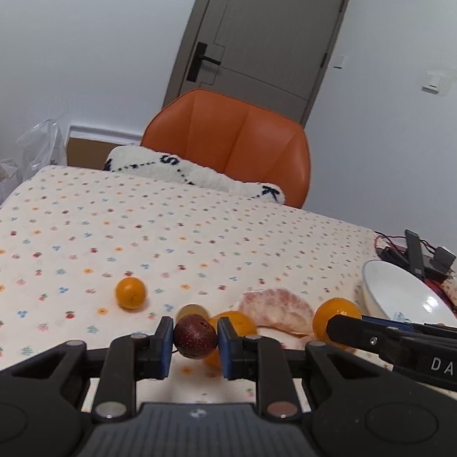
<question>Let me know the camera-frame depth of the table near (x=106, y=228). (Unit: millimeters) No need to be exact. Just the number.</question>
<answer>318</answer>
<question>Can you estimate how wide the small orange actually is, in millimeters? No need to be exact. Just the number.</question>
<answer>26</answer>
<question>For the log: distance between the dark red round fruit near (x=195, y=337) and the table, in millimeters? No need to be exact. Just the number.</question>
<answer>216</answer>
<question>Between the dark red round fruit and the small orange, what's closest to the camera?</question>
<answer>dark red round fruit</answer>
